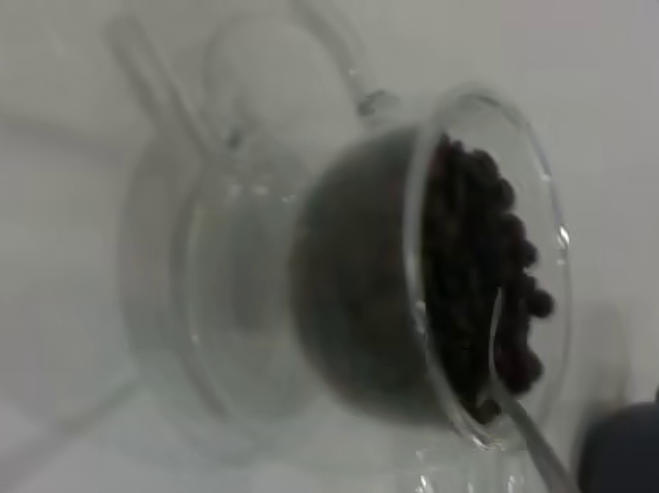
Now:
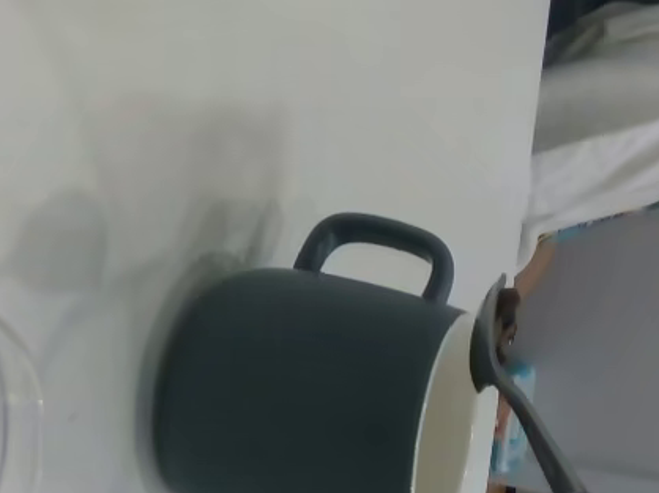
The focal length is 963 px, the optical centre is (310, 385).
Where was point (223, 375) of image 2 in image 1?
[628, 464]
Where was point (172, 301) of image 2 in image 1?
[579, 427]
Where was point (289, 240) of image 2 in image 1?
[640, 395]
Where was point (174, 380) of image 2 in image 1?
[592, 473]
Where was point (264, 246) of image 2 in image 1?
[625, 397]
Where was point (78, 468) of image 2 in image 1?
out of view
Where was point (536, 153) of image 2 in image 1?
out of view
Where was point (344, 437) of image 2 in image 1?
out of view
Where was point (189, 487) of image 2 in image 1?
out of view
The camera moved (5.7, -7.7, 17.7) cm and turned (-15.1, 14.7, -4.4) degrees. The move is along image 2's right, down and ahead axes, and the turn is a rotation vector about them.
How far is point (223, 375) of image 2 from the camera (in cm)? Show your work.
Match in image 1: (628, 464)
Lens distortion: small
With the camera's turn undone = (628, 464) rotated by (15.1, -14.7, 4.4) degrees = (374, 223)
Shift in y = 223 - 375 = -152 px
Pixels from centre = 223 - 385 = -162 px
Depth = (focal length * move down - pixels from centre * move ahead) / shift = (963 * (-7.7) - (-162) * 17.7) / (-152) = (-7415.1 - (-2867.4)) / (-152) = -4547.7 / (-152) = 29.9 cm
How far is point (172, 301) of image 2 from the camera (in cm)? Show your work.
Match in image 1: (579, 427)
Lens distortion: small
With the camera's turn undone = (579, 427) rotated by (15.1, -14.7, 4.4) degrees = (333, 183)
Shift in x = 333 - 172 = 161 px
Pixels from centre = 333 - 310 = 23 px
Depth = (focal length * move right - pixels from centre * move ahead) / shift = (963 * 5.7 - 23 * 17.7) / 161 = (5489.1 - 407.1) / 161 = 5082 / 161 = 31.6 cm
